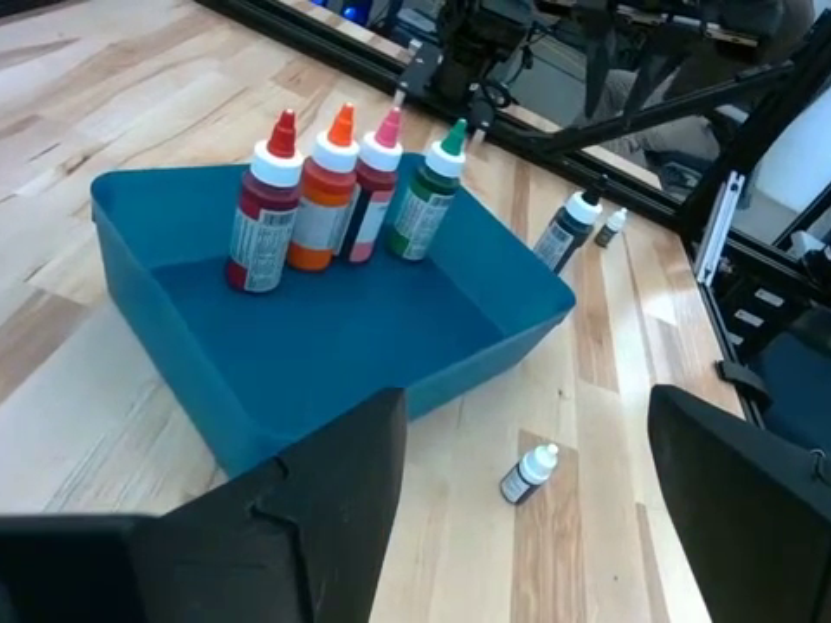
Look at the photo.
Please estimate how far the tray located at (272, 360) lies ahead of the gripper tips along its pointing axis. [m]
0.212 m forward.
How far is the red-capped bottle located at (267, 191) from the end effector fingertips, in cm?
Around 26.2 cm, I'd say.
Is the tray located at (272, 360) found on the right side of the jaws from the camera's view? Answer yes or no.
No
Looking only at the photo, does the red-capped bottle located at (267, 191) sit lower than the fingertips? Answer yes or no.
No.
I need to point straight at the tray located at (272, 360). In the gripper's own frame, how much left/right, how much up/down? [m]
It's 0.137 m left and 0.085 m down.
